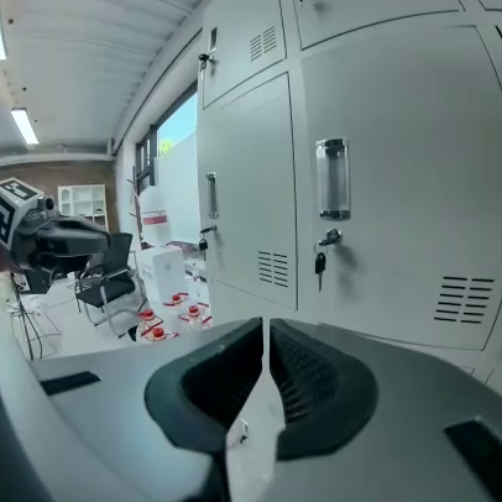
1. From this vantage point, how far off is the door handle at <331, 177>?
25.6 cm from the camera.
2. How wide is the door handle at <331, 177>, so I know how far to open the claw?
Close to 4.6 cm.
